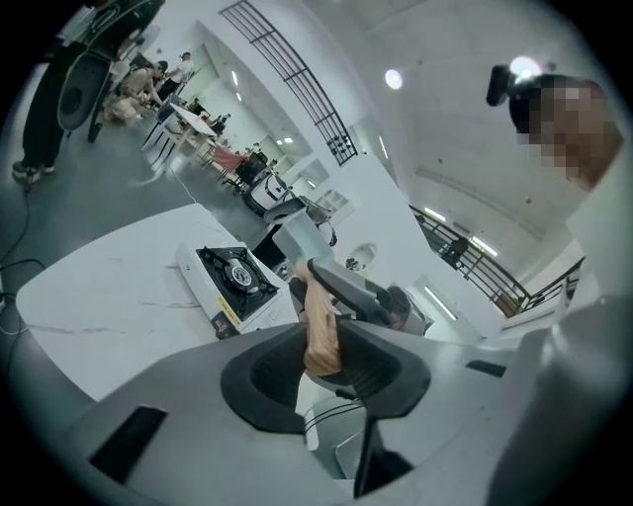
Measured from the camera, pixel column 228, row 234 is 0.6 metres away.
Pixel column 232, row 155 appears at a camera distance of 2.6 metres.
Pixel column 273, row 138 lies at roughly 4.1 metres from the camera.
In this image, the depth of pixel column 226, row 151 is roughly 2.5 metres.
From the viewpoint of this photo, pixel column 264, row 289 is 0.5 metres away.
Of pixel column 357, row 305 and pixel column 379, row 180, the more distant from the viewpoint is pixel column 379, row 180.
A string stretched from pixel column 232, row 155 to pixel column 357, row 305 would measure 3.8 metres.
